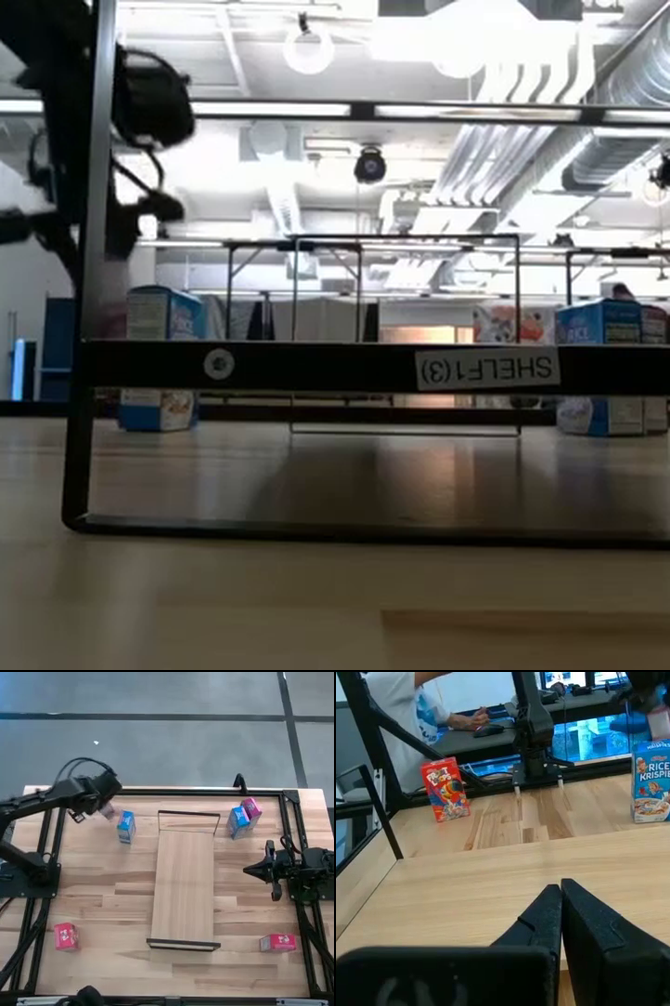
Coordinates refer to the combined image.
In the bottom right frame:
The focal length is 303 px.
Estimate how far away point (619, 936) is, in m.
0.065
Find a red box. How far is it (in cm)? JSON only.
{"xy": [445, 789], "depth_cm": 62.4}
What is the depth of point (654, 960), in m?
0.039
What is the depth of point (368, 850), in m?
0.576
